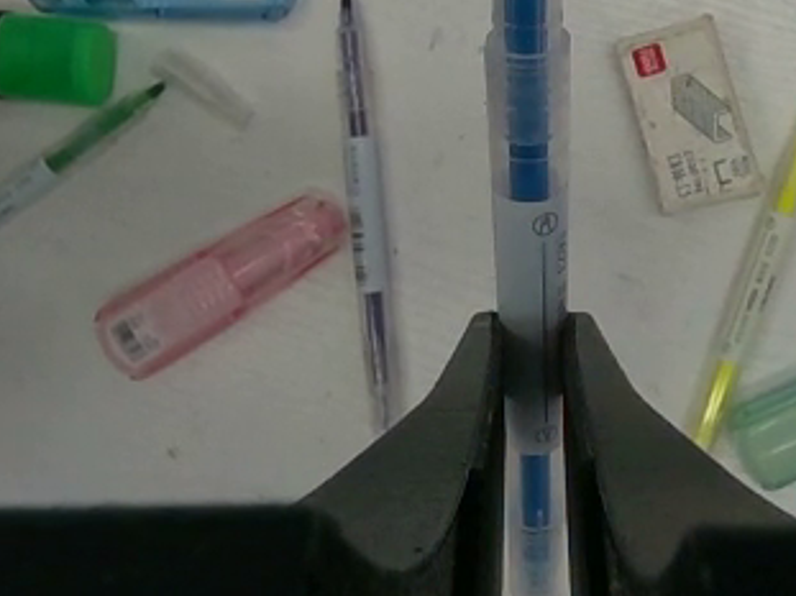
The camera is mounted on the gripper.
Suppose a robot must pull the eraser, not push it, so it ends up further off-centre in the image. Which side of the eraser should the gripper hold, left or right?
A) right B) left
A) right

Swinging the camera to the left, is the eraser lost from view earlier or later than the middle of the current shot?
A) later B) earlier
B) earlier

